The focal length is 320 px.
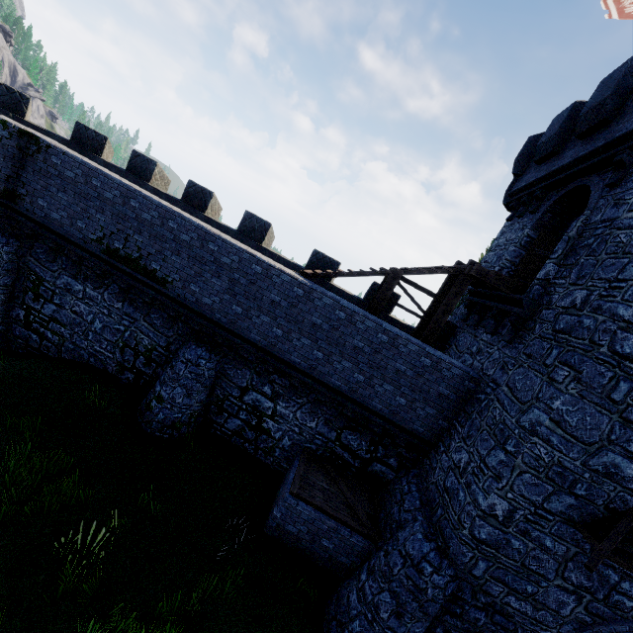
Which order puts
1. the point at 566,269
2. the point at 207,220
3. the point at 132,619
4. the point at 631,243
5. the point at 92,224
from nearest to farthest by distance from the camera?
the point at 132,619, the point at 631,243, the point at 566,269, the point at 92,224, the point at 207,220

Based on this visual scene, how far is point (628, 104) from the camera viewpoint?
8992 millimetres

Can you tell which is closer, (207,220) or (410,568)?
(410,568)

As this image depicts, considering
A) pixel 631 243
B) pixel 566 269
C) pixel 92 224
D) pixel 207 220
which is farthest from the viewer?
pixel 207 220

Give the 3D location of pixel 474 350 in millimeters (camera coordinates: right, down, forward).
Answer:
(5537, 1198, 11109)

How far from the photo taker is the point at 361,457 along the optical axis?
11086mm

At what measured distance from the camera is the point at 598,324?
6551 mm

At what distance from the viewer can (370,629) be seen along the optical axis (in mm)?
7168

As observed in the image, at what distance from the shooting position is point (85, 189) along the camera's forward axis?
413 inches

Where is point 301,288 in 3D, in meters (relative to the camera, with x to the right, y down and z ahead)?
(-0.48, -0.89, 10.01)

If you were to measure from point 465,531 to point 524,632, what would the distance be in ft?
8.92

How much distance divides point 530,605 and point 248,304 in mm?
10429

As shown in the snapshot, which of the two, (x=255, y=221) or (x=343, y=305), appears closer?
(x=343, y=305)

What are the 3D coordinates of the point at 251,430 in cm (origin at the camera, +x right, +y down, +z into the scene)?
(-236, 415, 1151)

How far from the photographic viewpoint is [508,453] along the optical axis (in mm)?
7098

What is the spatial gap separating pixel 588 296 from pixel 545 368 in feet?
6.26

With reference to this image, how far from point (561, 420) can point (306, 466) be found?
7.23 metres

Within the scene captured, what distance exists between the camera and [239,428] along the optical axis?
11562mm

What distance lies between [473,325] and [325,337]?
581 cm

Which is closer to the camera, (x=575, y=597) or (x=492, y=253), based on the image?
(x=575, y=597)

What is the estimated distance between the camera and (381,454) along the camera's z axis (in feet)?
36.0

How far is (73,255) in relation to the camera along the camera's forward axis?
11070 millimetres

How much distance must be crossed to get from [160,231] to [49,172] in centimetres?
434
